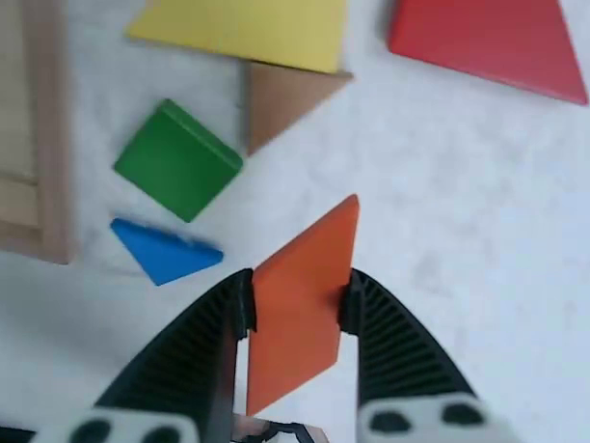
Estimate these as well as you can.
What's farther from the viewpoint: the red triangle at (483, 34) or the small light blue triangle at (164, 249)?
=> small light blue triangle
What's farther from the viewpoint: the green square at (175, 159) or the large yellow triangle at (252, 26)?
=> green square
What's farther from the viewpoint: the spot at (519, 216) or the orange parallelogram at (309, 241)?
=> spot at (519, 216)
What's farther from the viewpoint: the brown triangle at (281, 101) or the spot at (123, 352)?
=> spot at (123, 352)
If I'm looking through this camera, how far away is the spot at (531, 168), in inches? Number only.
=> 6.4
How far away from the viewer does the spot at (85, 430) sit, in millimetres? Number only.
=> 73
